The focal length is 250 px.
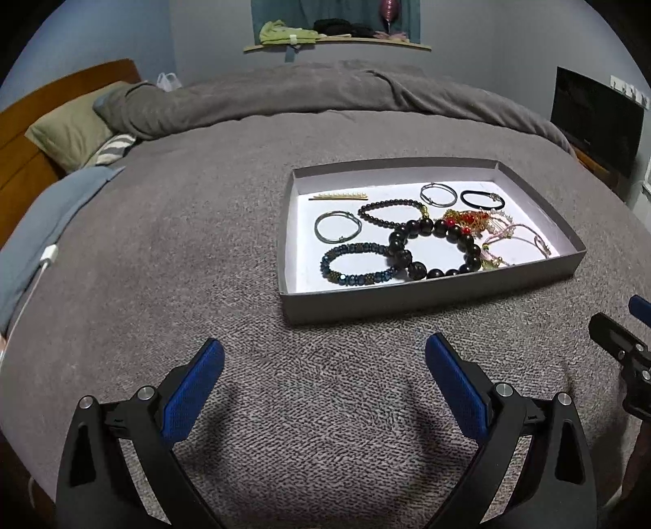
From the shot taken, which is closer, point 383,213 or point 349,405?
point 349,405

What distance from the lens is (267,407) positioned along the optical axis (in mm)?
128

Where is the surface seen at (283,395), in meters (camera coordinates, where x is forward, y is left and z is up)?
(0.134, 0.025, -0.075)

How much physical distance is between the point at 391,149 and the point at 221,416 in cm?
42.5

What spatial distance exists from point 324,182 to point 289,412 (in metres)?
0.248

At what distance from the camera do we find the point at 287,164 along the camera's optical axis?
1.187ft

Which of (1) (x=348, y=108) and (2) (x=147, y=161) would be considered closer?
(2) (x=147, y=161)

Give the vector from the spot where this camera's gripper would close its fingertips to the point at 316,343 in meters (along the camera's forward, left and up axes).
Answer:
(0.030, 0.006, -0.014)

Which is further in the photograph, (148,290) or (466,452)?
(148,290)

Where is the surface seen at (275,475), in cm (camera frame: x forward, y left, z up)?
(9.6, 2.6, -10.7)

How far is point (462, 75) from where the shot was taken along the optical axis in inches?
61.44

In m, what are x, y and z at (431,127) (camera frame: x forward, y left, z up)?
(0.484, -0.247, 0.333)

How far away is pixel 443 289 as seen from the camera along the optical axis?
150mm

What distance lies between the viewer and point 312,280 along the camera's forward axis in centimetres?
19.9

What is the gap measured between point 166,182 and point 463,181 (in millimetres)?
492

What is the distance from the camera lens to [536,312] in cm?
14.9

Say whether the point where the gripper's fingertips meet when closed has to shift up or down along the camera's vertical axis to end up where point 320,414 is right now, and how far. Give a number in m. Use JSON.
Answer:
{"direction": "down", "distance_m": 0.046}

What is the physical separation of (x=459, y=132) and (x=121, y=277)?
702 millimetres

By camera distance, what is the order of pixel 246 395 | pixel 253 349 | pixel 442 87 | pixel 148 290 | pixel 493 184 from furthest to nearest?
pixel 442 87, pixel 493 184, pixel 148 290, pixel 253 349, pixel 246 395

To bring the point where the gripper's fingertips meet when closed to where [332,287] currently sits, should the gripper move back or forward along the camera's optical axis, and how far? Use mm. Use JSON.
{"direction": "forward", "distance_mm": 63}

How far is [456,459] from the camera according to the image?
0.301 ft

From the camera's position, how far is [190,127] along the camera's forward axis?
0.645m

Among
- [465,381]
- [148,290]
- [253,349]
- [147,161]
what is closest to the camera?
[465,381]

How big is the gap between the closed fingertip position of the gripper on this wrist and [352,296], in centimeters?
3.1

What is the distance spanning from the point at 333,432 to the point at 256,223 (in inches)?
8.47

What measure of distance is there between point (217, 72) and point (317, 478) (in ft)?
8.205

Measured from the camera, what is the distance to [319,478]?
0.312 feet
